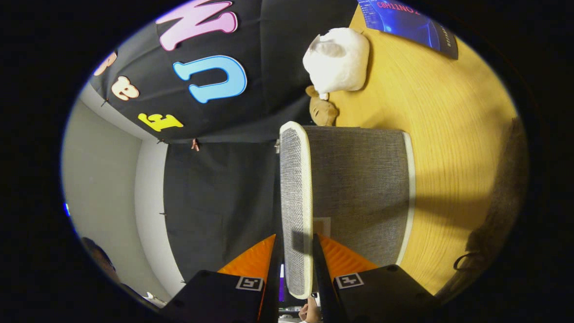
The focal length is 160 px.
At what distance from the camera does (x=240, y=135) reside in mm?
1174

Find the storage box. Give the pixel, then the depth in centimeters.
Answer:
[356,193], 16.2 centimeters

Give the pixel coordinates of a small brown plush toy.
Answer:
[323, 111]

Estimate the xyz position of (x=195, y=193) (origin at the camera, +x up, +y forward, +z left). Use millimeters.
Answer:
(-306, 1196, 790)

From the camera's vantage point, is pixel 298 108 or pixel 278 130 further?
pixel 278 130

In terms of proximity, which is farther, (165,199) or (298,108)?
(165,199)

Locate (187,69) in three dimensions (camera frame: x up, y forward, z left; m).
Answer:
(0.464, 0.474, 0.435)

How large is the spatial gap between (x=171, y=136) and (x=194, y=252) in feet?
4.151

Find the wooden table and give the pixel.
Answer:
(448, 135)

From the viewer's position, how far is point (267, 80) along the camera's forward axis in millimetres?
627

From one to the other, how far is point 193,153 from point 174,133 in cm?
28.7

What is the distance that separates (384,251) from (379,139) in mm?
173

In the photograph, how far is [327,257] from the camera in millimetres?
87

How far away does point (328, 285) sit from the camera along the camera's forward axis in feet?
0.181

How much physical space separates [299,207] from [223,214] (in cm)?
120.4

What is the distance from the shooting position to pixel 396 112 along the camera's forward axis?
20.7 centimetres

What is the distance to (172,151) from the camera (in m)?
1.342

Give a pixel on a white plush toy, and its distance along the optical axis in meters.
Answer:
(338, 59), 0.223 meters

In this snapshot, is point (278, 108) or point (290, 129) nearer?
point (290, 129)

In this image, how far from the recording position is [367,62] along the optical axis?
9.76 inches

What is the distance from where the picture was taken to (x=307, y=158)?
0.399ft
